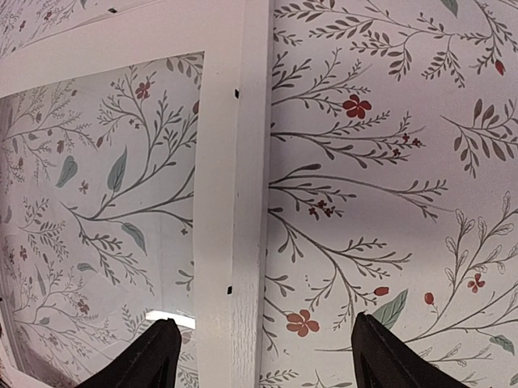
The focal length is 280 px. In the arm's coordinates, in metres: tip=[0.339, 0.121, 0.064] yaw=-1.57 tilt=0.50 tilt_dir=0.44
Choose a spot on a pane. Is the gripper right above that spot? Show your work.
Pane: at (99, 145)
Spot straight below the gripper: (286, 285)
Gap right in the image ≈ -0.134 m
Gap up in the image ≈ 0.090 m
Image right, in the arm's axes = (cos(yaw), sin(yaw)) = (cos(-1.57), sin(-1.57)) = (0.001, -1.000)
Image up, in the arm's axes = (-sin(yaw), cos(yaw)) = (1.000, 0.001)
Move = gap right · image right + gap up · image up = -0.134 · (0.001, -1.000) + 0.090 · (1.000, 0.001) = (0.090, 0.134) m
Goal = tip + move = (0.339, 0.121) + (0.090, 0.134) = (0.429, 0.255) m
Length of the move = √(0.090² + 0.134²) = 0.161 m
Lined up (within 0.02 m)? 0.161 ≥ 0.02, so no
